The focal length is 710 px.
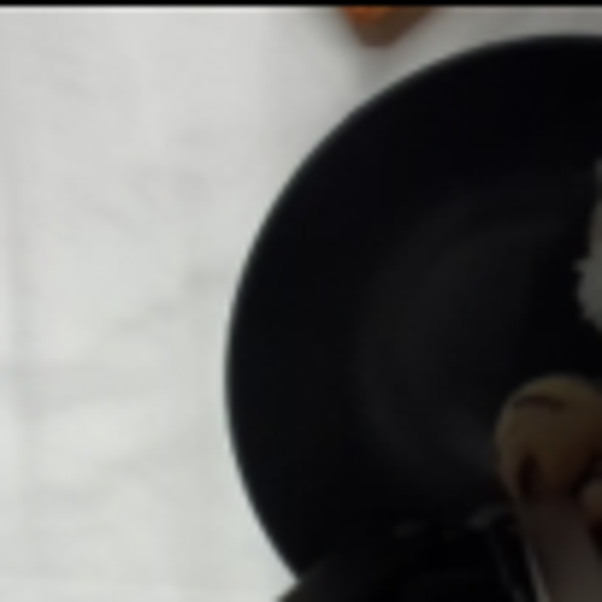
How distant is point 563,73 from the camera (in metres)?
0.174

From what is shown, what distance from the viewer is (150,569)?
0.891 ft

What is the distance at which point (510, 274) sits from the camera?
0.226 m

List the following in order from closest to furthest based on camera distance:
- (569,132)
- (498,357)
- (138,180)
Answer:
(569,132)
(498,357)
(138,180)

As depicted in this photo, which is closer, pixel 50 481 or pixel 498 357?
pixel 498 357

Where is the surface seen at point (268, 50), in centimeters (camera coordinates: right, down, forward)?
(-0.8, -7.8, 24.1)

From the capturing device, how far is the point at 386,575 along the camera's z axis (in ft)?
0.333

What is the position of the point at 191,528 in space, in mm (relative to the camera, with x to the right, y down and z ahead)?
(-39, 83, 266)

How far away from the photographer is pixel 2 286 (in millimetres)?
269

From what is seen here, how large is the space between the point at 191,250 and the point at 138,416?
0.203 ft

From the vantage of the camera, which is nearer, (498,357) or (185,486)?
(498,357)

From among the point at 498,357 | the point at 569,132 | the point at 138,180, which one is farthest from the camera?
the point at 138,180

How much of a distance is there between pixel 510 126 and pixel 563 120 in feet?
0.049

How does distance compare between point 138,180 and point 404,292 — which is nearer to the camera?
point 404,292

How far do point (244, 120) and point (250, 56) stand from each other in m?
0.020

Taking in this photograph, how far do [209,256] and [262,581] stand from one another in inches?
4.70

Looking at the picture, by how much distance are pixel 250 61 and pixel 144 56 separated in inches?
1.32

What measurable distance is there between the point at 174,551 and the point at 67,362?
3.05 inches

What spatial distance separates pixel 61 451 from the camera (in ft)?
0.894

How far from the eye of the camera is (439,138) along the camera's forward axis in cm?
19.4

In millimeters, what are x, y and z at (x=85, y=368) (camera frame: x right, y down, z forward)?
(-73, 25, 267)

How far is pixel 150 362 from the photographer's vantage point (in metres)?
0.261

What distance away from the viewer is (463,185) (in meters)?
0.216
